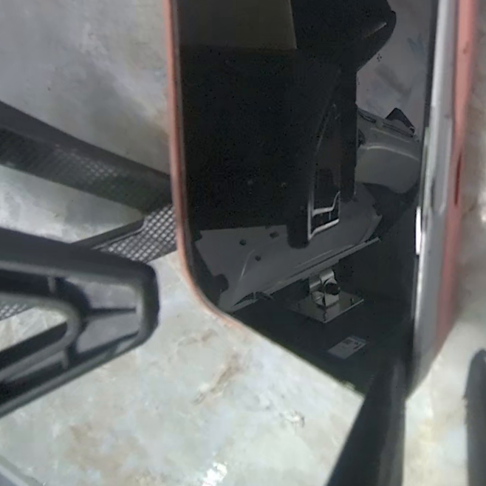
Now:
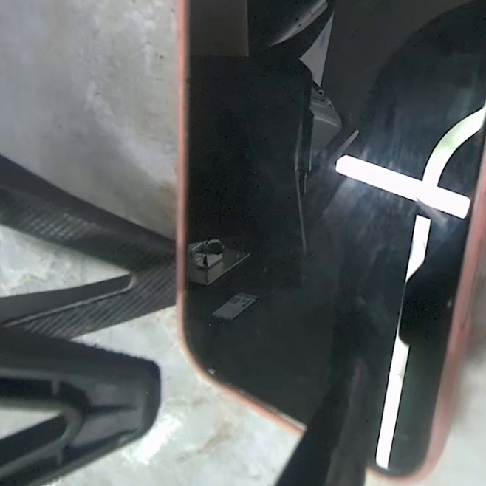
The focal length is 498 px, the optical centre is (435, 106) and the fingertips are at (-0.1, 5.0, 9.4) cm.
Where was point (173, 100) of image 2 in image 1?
[158, 24]
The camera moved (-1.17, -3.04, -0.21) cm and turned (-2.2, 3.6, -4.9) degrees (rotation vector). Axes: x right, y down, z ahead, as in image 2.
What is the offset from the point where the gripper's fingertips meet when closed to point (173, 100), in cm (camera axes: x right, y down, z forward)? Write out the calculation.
Match in image 1: (158, 24)
Lens distortion: small
Corrected for the turn = (158, 24) rotated by (2.2, -3.6, 4.9) degrees = (122, -25)
Disparity in y = -25 − 100 = -125 px
Pixels from centre = -25 − 106 = -131 px
Depth = (focal length × move down − pixels from centre × move ahead) ÷ disparity = (498 × (-3.04) − (-131) × (-0.21)) ÷ (-125) = (-1513.92 − 27.51) ÷ (-125) = -1541.43 ÷ (-125) = 12.3 cm
Right of the camera = (x − centre x) × depth ÷ focal length = (173 − 435) × 12.3 ÷ 498 = -6.5 cm
Down from the camera = (y − centre y) × depth ÷ focal length = (100 − 106) × 12.3 ÷ 498 = -0.1 cm
From the fingertips = (right, down, depth) − fingertips = (-6.5, -0.1, 12.3) − (-0.1, 5.0, 9.4) = (-6.4, -5.1, 2.9) cm
Would closing now pinch that exact spot? no
